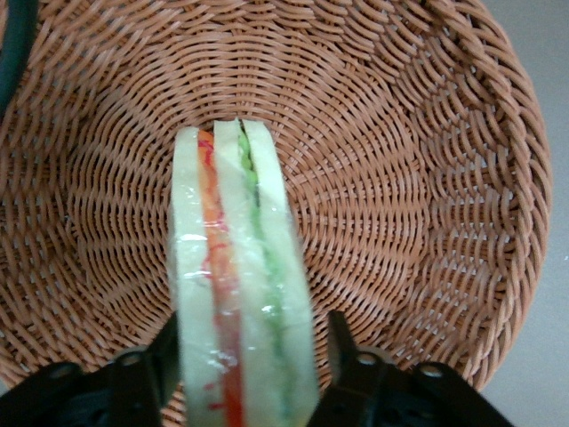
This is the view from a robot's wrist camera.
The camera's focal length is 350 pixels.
If sunlight bounced off a mirror at the sandwich at pixel (240, 294) and landed on the basket weave at pixel (400, 178), which way in the frame would the reflected light travel, left or right?
A: right
B: left

A

Towing the basket weave at pixel (400, 178) and the sandwich at pixel (240, 294) away from the lens together, is the basket weave at pixel (400, 178) the trailing one?
A: no
B: yes

A

Pulling a string tight with the sandwich at pixel (240, 294) as the anchor and the basket weave at pixel (400, 178) as the far end, which way does it stretch in the image, left or right?
A: right
B: left

A

